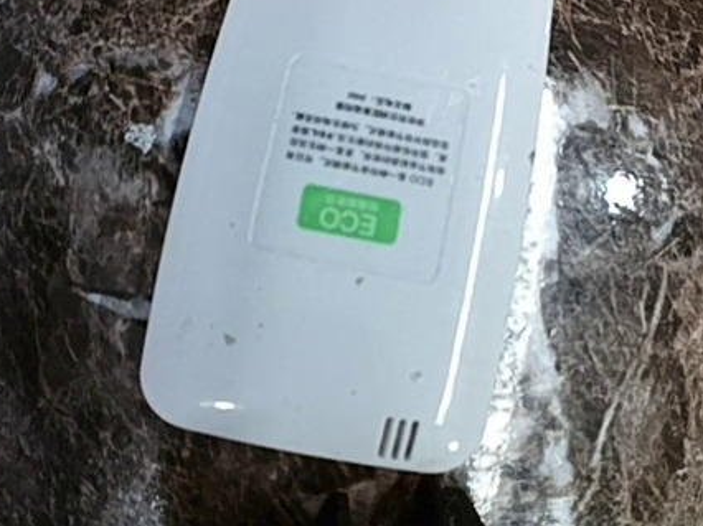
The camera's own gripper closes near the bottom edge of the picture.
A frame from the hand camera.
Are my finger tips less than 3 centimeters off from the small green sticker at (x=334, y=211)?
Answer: no
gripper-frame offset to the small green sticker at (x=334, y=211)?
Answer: 1.0 centimeters left, 5.3 centimeters up and 1.3 centimeters forward
